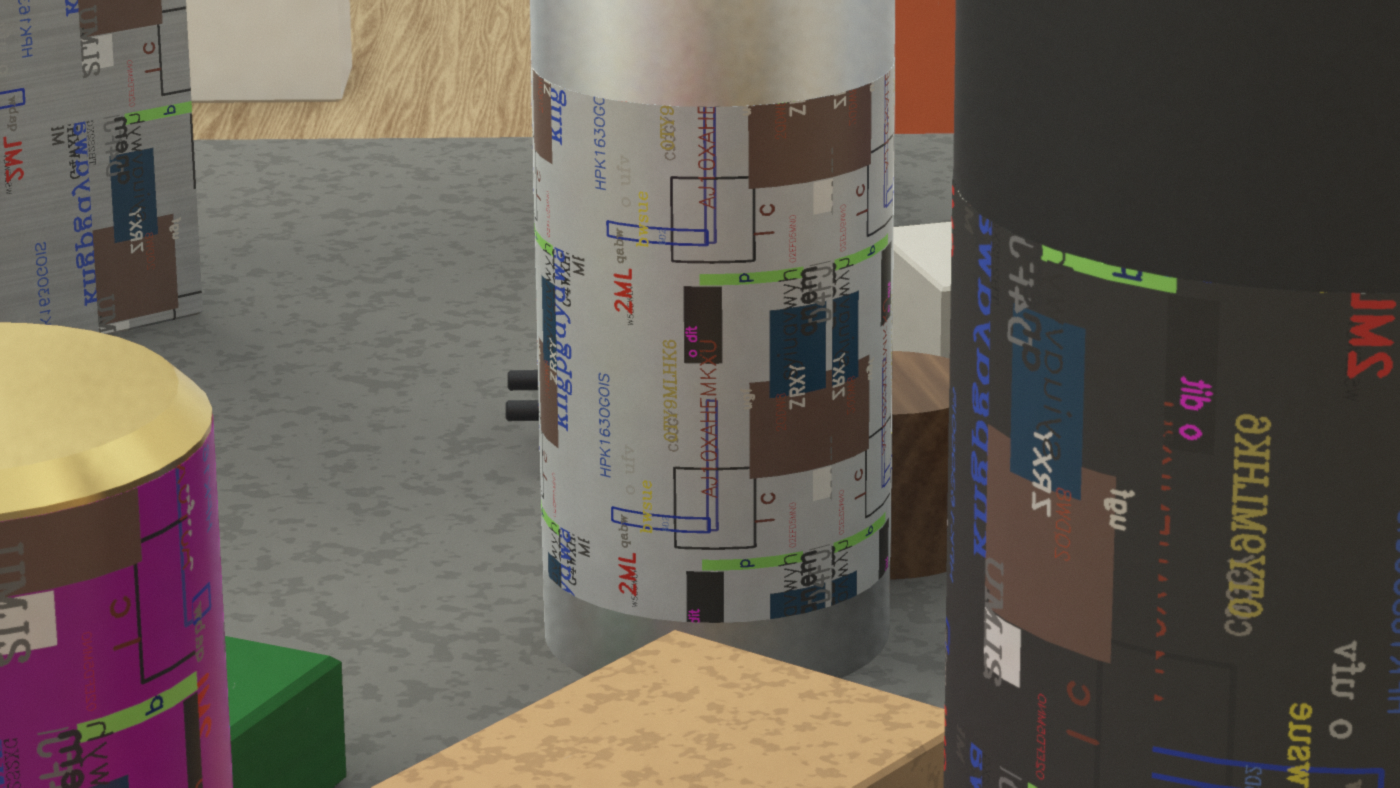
<question>What's the depth of the spot at column 1309, row 530 in this frame? Tell me briefly.</question>
<answer>Depth: 42.6 centimetres.</answer>
<question>What's farther from the viewpoint: the spot at column 677, row 188 or the spot at column 1169, row 477? Answer in a sentence.</question>
<answer>The spot at column 677, row 188, it's more distant.</answer>
<question>What is the Euclidean distance between the spot at column 1309, row 530 and the spot at column 1069, row 718? Answer in a sentence.</question>
<answer>That's roughly 4.0 centimetres.</answer>
<question>Is it the spot at column 571, row 336 or the spot at column 524, row 450 that's closer to the camera? Tell me briefly.</question>
<answer>Looks like the spot at column 571, row 336.</answer>
<question>Depth reading at the spot at column 1069, row 718? Answer in a sentence.</question>
<answer>I'd say 44.8 centimetres.</answer>
<question>How far back from the lens is the spot at column 1266, row 559? Tell me briefly.</question>
<answer>42.9 centimetres from the camera.</answer>
<question>Length of the straight line joining the spot at column 1169, row 477 and the spot at column 524, row 450? Answer in a sentence.</question>
<answer>That's roughly 39.8 centimetres.</answer>
